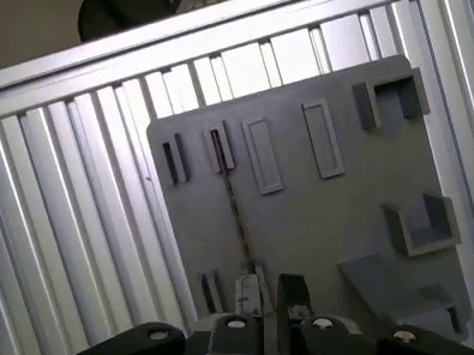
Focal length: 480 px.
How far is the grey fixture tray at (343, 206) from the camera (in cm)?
35.8
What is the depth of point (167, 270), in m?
0.376
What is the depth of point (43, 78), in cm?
37.2
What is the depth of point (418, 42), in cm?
36.1
